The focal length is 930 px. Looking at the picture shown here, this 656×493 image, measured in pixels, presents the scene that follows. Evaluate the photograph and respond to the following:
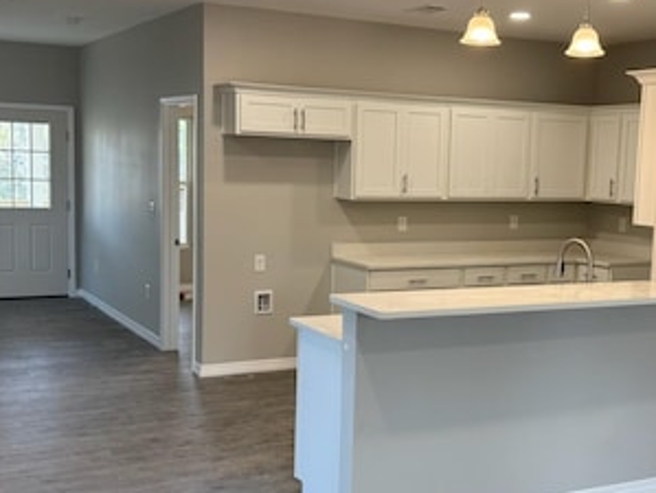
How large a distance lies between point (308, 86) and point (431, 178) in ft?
3.83

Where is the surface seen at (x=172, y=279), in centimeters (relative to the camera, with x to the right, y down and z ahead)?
(-125, 27, 778)

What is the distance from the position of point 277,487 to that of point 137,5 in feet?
13.0

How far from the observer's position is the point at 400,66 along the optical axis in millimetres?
7312

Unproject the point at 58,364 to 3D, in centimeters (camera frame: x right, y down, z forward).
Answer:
(-201, 90, 730)

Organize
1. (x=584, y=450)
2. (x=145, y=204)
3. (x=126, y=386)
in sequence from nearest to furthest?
(x=584, y=450)
(x=126, y=386)
(x=145, y=204)

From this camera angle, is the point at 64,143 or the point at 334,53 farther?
the point at 64,143

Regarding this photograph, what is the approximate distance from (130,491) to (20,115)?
6.61 metres

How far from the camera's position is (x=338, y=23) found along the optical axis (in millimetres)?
7079

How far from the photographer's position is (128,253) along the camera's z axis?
8756 mm

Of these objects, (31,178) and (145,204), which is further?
(31,178)

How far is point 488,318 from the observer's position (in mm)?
4049

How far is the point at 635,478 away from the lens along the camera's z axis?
446 centimetres

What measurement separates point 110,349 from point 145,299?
62 centimetres

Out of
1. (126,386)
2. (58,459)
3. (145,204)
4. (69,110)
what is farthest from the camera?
(69,110)

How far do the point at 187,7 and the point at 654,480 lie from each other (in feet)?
15.2

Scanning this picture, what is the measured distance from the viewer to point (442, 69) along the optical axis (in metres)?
7.47

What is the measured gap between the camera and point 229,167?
6796 millimetres

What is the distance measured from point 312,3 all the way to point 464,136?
1.60 meters

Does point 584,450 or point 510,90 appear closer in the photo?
point 584,450

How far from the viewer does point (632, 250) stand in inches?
297

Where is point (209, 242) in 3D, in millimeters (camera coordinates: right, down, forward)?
(-828, -29, 6791)

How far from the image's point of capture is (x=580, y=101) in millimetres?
8028
